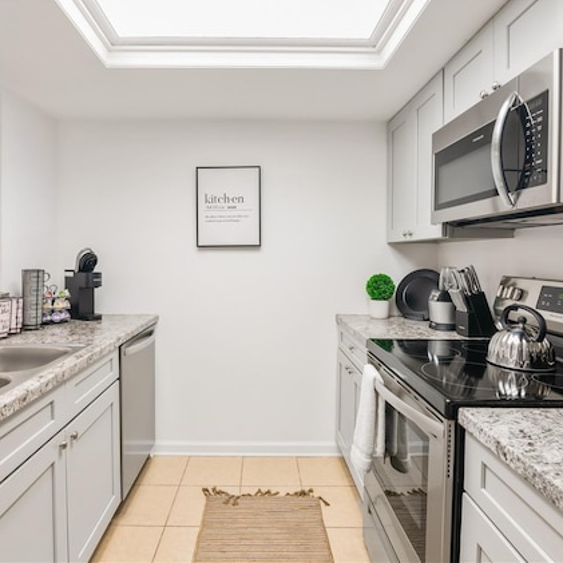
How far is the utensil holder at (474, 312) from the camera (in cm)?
193.2
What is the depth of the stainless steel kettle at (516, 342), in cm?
134.5
